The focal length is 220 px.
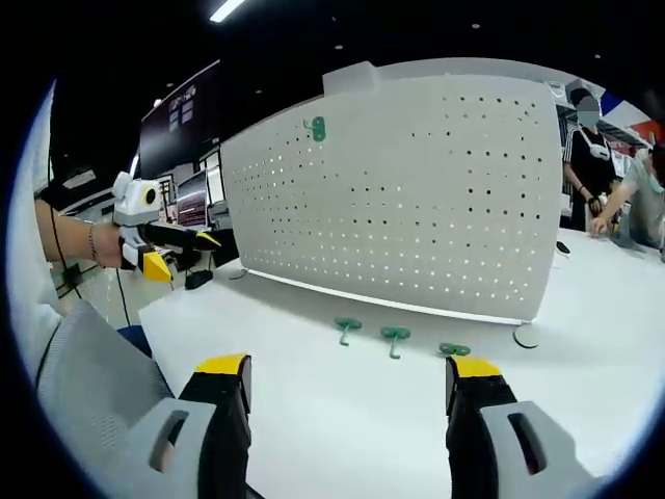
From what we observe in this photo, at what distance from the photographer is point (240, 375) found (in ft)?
0.251

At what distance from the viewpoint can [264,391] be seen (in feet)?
0.743

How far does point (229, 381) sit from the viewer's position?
71 millimetres

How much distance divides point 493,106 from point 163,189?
4.885 m

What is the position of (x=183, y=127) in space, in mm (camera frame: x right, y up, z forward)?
(-618, 491, 561)

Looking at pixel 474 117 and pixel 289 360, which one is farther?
pixel 289 360

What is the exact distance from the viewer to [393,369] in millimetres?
250

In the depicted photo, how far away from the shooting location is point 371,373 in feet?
0.817

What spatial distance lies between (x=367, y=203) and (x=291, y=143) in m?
0.188

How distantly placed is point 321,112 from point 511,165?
0.994 ft

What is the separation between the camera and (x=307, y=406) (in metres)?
0.206

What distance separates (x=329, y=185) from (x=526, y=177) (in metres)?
0.307

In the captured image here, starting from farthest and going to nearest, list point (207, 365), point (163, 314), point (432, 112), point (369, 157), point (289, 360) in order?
1. point (163, 314)
2. point (369, 157)
3. point (289, 360)
4. point (432, 112)
5. point (207, 365)

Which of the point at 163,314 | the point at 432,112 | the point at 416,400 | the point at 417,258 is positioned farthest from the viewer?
the point at 163,314

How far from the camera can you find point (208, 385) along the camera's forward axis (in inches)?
2.53

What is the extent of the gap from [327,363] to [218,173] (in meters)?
6.168

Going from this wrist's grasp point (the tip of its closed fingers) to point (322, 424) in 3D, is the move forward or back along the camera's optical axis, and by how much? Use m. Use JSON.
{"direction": "forward", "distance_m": 0.055}

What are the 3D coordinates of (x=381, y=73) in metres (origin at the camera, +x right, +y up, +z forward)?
(0.484, 2.407, 2.133)

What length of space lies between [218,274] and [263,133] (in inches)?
17.51

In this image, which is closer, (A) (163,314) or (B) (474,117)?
(B) (474,117)

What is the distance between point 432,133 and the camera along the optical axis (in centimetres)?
24.7

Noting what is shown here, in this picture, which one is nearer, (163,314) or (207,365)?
(207,365)

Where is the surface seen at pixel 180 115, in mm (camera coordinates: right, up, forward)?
(-646, 548, 543)

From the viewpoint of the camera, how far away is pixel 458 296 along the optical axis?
1.028 feet

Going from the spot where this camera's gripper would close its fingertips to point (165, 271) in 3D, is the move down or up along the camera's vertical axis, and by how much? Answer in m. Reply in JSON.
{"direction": "up", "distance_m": 0.038}

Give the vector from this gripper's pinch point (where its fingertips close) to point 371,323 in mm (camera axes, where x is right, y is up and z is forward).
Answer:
(32, -56, 218)

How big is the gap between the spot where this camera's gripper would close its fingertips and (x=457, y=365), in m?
0.060
